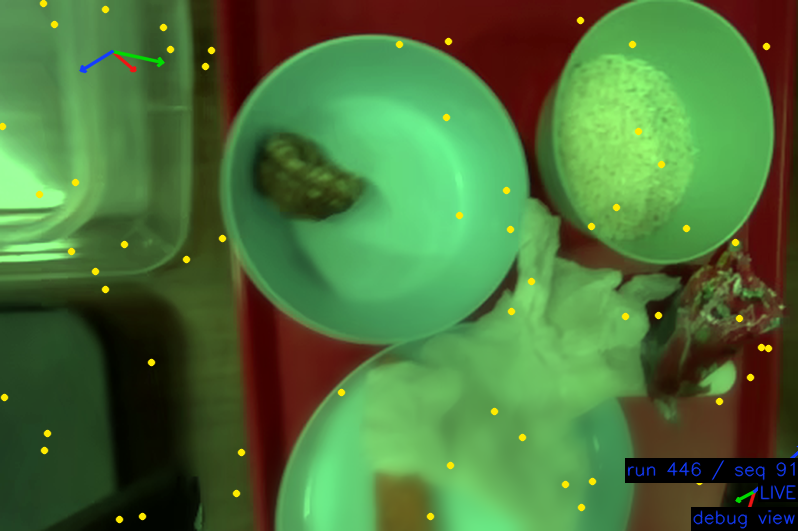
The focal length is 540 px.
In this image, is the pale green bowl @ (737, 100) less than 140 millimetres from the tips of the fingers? No.
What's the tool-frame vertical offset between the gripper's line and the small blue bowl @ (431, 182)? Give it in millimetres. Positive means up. 9
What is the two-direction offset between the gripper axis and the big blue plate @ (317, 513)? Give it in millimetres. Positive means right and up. (-73, -138)
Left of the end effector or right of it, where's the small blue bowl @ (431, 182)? left
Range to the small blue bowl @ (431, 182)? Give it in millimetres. 259
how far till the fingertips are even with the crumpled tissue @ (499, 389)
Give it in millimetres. 129
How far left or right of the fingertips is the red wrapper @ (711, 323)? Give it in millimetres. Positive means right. 144
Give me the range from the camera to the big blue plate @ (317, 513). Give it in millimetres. 263
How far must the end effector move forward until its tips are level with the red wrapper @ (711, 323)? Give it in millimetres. 205
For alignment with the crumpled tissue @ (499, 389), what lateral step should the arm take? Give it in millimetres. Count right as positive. 15
